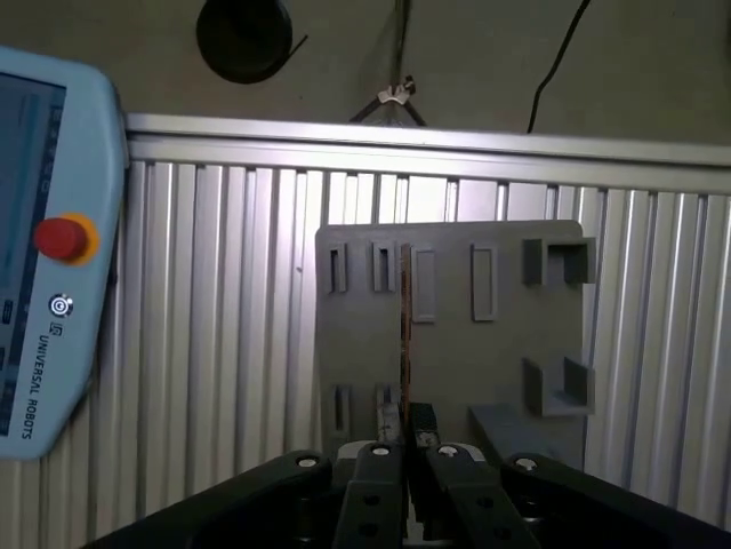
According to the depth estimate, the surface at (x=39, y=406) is 33 cm from the camera.
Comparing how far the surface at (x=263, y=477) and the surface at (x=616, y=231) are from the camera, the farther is the surface at (x=616, y=231).
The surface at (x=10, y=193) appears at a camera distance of 32 cm.
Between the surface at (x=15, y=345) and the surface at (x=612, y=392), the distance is 46 cm.
